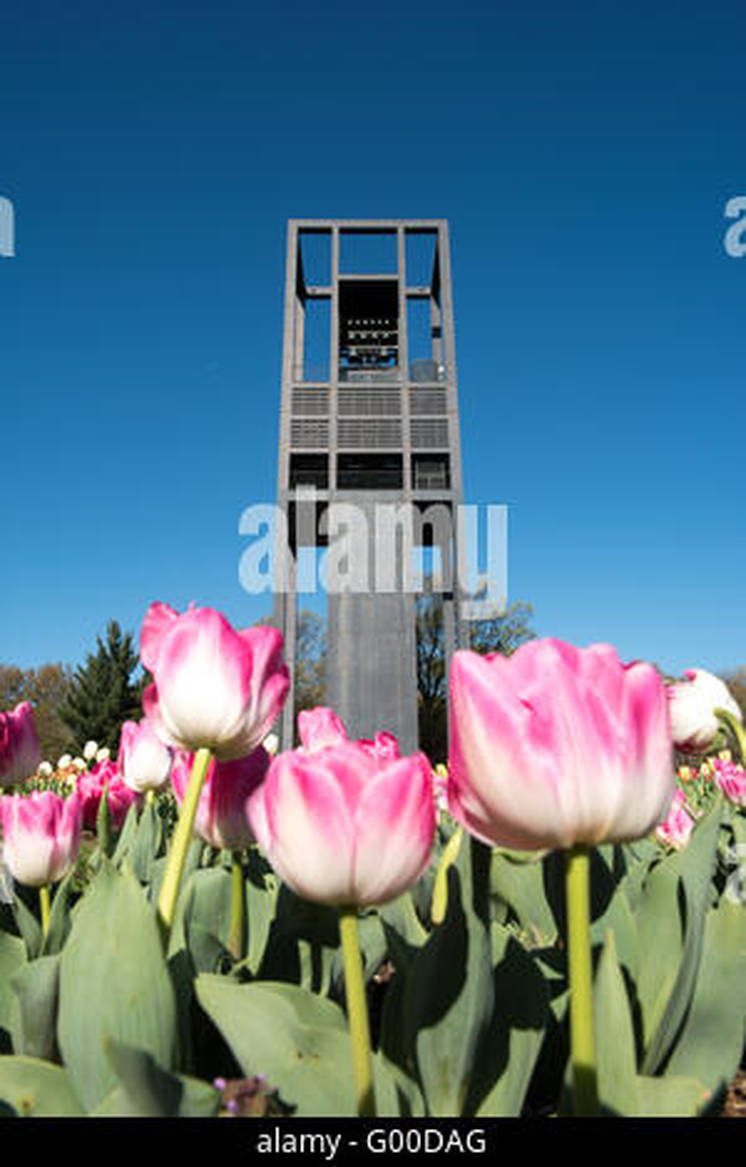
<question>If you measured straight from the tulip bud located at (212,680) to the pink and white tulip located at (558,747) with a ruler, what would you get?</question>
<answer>150 millimetres</answer>
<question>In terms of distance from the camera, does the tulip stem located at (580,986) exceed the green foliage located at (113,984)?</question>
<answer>no</answer>
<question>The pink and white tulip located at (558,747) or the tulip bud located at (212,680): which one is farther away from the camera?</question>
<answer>the tulip bud</answer>
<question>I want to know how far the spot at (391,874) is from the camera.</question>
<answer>295 millimetres</answer>
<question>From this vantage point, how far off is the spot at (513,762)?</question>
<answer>276 millimetres</answer>
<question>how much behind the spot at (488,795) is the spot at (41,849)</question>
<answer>228 millimetres</answer>
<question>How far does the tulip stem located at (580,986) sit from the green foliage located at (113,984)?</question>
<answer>170 millimetres</answer>
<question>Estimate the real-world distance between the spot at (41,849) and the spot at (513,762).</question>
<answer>348 millimetres</answer>
